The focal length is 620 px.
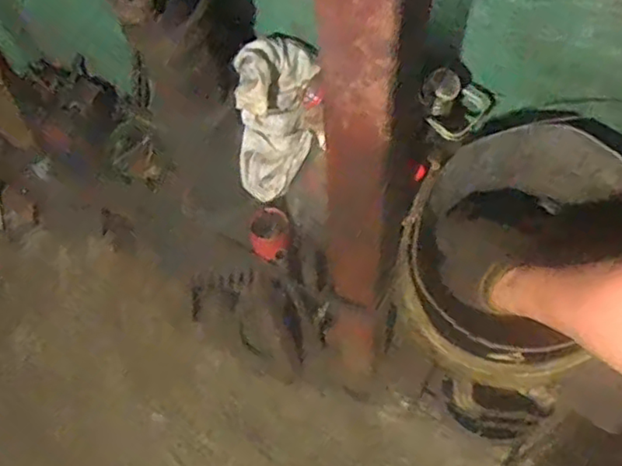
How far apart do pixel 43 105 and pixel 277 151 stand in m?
0.82

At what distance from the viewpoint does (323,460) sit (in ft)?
4.57

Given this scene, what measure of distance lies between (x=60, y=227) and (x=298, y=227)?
0.95m

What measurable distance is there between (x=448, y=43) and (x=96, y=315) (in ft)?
4.22

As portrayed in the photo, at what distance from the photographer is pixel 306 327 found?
145.6 cm

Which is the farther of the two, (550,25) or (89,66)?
(89,66)

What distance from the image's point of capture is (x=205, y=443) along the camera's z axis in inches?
56.44

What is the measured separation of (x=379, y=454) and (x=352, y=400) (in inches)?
5.12

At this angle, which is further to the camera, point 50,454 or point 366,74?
point 50,454

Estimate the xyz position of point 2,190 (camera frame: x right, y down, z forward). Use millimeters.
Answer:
(-852, -117, 1715)

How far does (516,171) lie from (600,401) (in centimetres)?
30.5

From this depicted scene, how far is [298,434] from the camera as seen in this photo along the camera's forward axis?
1.42 m

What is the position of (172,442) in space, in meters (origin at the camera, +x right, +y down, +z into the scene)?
(-0.321, 0.488, 1.445)

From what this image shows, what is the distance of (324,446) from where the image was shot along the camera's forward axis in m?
1.40

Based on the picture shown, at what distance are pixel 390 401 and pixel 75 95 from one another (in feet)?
3.34

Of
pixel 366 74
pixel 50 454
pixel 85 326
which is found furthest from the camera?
pixel 85 326

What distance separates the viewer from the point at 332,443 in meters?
1.40

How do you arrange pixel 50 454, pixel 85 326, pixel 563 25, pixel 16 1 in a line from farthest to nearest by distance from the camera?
pixel 85 326 > pixel 50 454 > pixel 16 1 > pixel 563 25

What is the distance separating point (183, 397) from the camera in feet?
4.89

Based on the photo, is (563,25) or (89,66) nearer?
(563,25)

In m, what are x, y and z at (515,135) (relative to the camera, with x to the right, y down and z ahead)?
(0.243, -0.116, 0.737)

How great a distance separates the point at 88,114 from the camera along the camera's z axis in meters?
1.48

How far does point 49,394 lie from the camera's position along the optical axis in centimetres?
159.9
